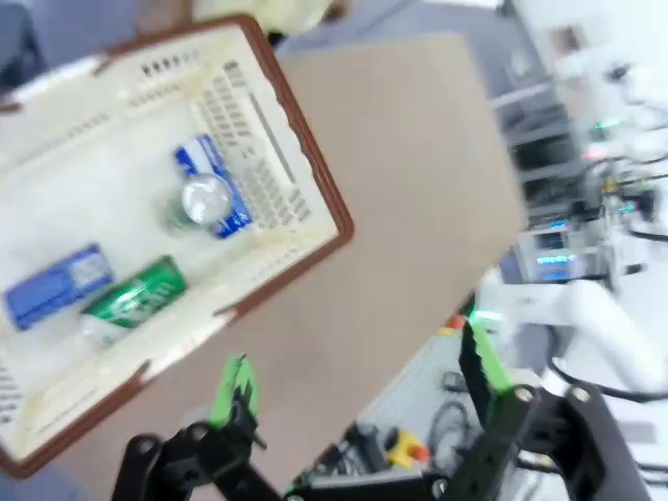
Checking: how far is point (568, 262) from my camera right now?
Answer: around 2.613 metres
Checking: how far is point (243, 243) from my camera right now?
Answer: around 0.506 metres
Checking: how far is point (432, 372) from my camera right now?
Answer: around 0.948 metres
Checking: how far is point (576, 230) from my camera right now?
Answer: around 2.441 metres
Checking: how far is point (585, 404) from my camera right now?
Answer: around 0.084 metres
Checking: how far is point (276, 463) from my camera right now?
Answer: around 0.518 metres
